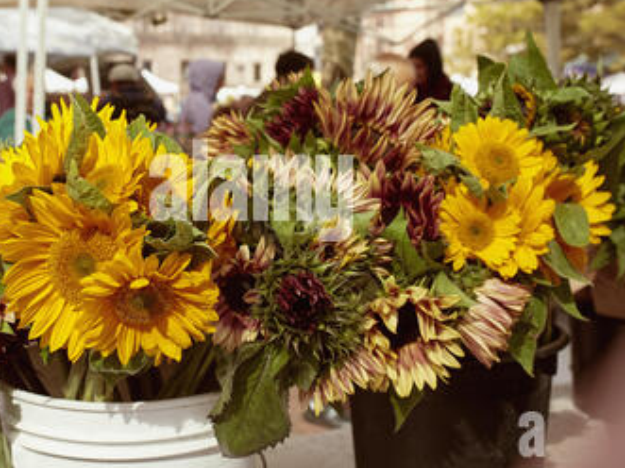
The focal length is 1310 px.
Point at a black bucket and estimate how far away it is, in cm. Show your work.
Pixel: (457, 423)
Endpoints: (355, 457), (550, 391)
Size in pixels = √((550 - 355)² + (457 - 391)²) = 206 px
Actual size ≈ 28.2 cm
Distance = focal length · actual size / size in pixels = 1310 · 28.2 / 206 = 179.3 cm
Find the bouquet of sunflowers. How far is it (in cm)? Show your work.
Pixel: (395, 244)
Endpoints: (221, 346), (565, 127)
Size in pixels = √((565 - 221)² + (346 - 127)²) = 408 px
Actual size ≈ 46.7 cm
Distance = focal length · actual size / size in pixels = 1310 · 46.7 / 408 = 149.9 cm
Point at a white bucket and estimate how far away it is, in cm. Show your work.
Pixel: (116, 438)
Endpoints: (4, 429), (257, 457)
Size in pixels = √((257 - 4)² + (457 - 429)²) = 255 px
Actual size ≈ 28.5 cm
Distance = focal length · actual size / size in pixels = 1310 · 28.5 / 255 = 146.4 cm
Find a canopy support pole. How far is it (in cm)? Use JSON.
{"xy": [21, 51], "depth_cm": 399.9}
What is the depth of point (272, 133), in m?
1.565
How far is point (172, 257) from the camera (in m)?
1.387
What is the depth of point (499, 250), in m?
1.513
